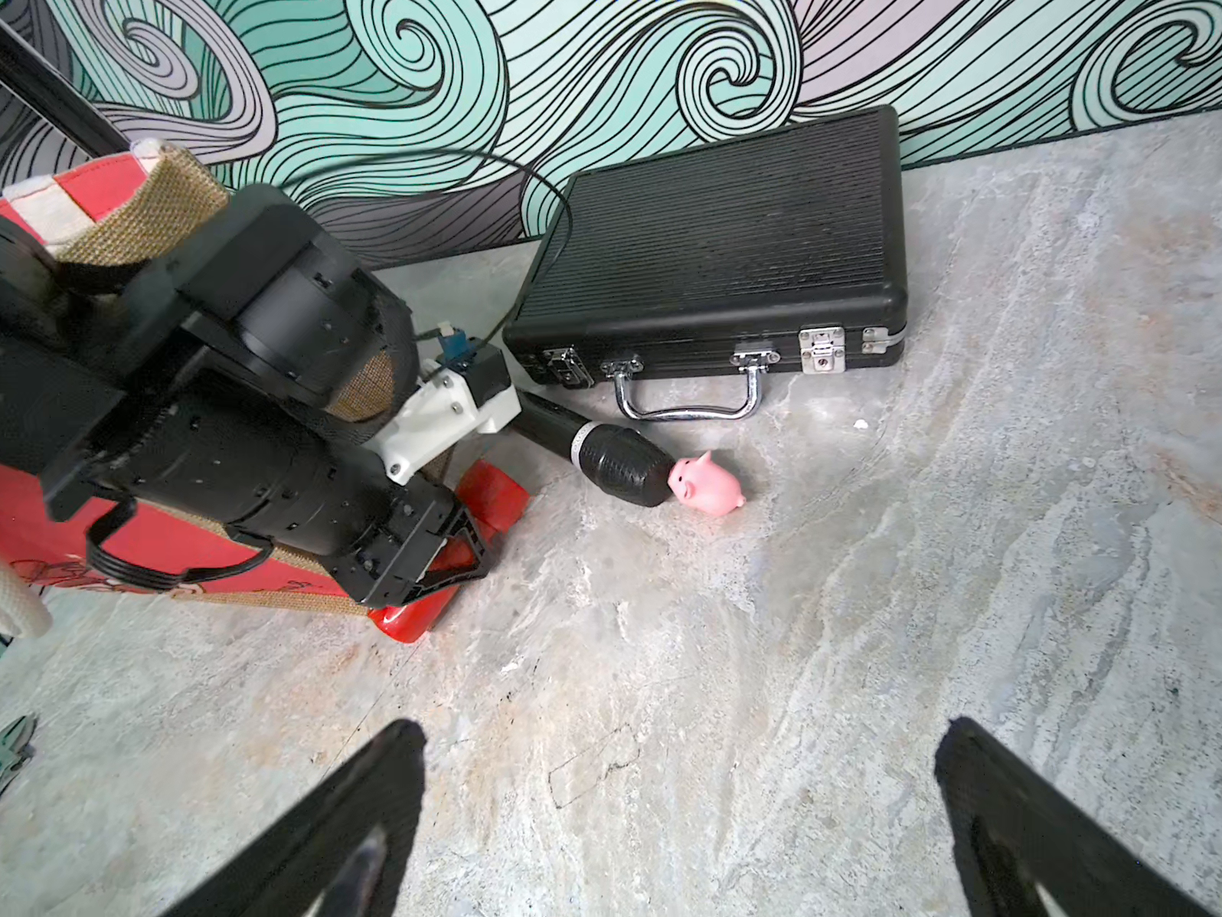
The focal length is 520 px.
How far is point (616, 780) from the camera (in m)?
0.281
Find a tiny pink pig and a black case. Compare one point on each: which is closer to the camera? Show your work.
Tiny pink pig: pixel (709, 489), depth ≈ 32.2 cm
Black case: pixel (734, 243), depth ≈ 38.0 cm
Depths: 32.2 < 38.0
Answer: tiny pink pig
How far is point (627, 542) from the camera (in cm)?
35.2
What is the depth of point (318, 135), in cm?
57.8
